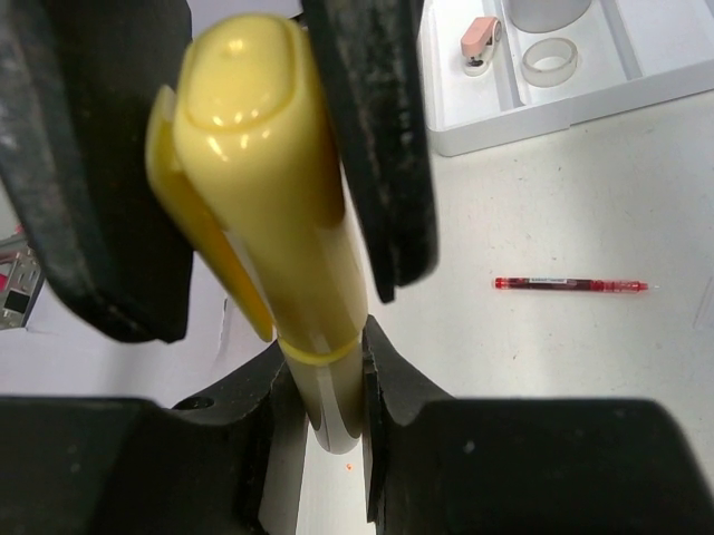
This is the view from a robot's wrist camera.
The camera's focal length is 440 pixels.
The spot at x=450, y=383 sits 0.376 m from the camera.
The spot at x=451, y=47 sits 0.536 m from the camera.
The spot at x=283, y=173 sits 0.041 m from the camera.
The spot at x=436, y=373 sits 0.385 m from the camera.
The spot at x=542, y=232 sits 0.398 m from the camera.
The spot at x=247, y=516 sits 0.063 m from the camera.
